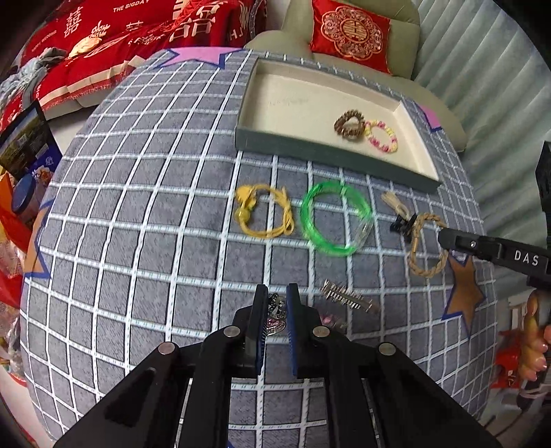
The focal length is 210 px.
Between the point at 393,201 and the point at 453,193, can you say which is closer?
the point at 393,201

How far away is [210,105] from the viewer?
0.794 ft

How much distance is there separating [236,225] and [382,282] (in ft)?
0.51

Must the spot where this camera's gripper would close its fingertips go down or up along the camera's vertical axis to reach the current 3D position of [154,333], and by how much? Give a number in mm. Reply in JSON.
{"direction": "down", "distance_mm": 46}

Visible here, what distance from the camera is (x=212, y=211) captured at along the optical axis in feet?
0.62

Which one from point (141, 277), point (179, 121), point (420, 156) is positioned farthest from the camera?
point (420, 156)

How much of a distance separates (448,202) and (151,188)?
43.5 centimetres

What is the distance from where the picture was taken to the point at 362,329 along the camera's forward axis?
6.93 inches

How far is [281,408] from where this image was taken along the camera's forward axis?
0.452 feet

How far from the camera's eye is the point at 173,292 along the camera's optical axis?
0.16 meters

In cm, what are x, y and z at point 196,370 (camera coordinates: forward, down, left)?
(5.1, 4.0, 2.4)

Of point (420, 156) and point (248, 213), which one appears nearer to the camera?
point (248, 213)

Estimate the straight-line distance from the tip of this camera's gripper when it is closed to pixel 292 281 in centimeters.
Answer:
5.1

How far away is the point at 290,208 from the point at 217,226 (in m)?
0.07

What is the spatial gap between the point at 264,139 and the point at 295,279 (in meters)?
0.14

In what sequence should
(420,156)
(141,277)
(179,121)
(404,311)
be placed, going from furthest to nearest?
1. (420,156)
2. (179,121)
3. (404,311)
4. (141,277)

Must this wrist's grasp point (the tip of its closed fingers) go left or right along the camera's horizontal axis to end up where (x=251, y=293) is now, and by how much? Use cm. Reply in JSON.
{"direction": "left", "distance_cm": 2.1}

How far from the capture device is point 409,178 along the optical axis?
0.783 ft

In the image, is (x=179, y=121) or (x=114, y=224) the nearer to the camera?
(x=114, y=224)

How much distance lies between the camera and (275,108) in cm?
25.5

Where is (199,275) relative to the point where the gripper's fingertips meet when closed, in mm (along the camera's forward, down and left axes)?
(36, -2, 65)

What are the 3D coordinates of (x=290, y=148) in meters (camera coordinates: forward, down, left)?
(0.213, -0.093, -0.013)

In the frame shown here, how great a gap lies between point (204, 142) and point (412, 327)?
0.31 meters

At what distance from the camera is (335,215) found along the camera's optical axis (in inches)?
8.39

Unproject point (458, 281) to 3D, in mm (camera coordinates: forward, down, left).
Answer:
(224, 67, -266)

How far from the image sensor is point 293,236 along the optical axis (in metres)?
0.20

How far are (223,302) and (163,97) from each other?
0.30 metres
